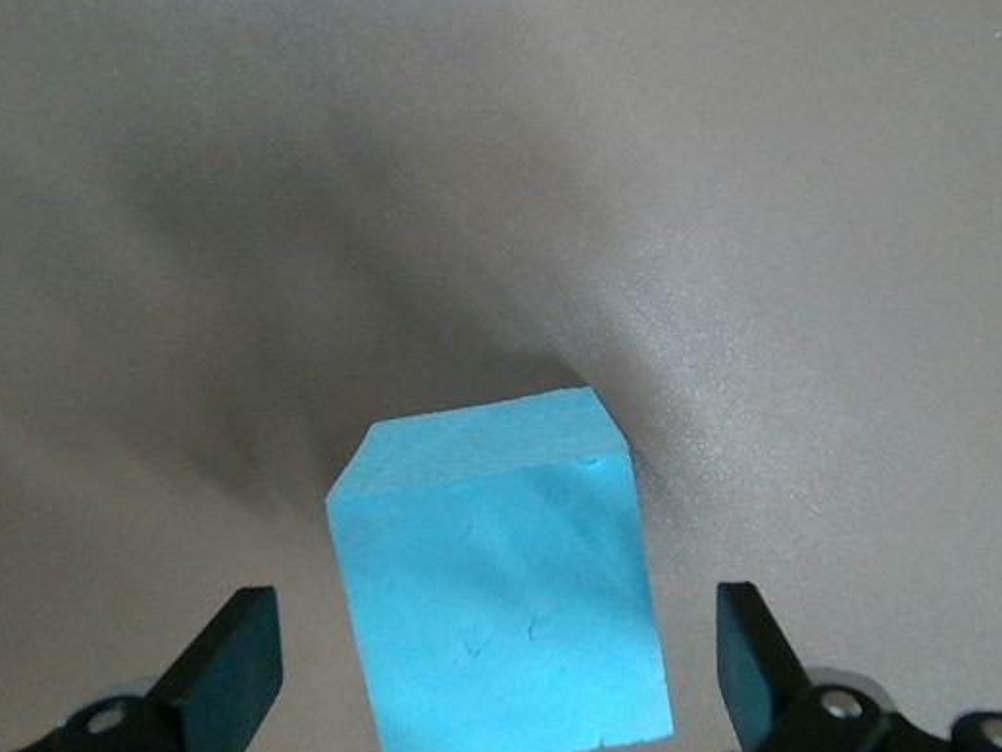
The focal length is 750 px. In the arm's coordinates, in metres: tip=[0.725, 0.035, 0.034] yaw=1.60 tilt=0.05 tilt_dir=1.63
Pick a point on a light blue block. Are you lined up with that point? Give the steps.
Light blue block: pixel (487, 529)
Where the gripper would land: (499, 593)
Gap right in the picture ≈ -0.001 m
Gap up in the picture ≈ 0.022 m
Picture right, in the arm's axes = (cos(yaw), sin(yaw)) = (cos(1.60), sin(1.60)) = (-0.029, 1.000)
Picture up, in the arm's axes = (-sin(yaw), cos(yaw)) = (-1.000, -0.029)
Move = gap right × picture right + gap up × picture up = -0.001 × (-0.029, 1.000) + 0.022 × (-1.000, -0.029) = (-0.022, -0.002) m
Goal = tip + move = (0.725, 0.035) + (-0.022, -0.002) = (0.703, 0.033) m
Length of the move = √((-0.022)² + (-0.002)²) = 0.022 m
Lined up (within 0.02 m)? 0.022 ≥ 0.02, so no
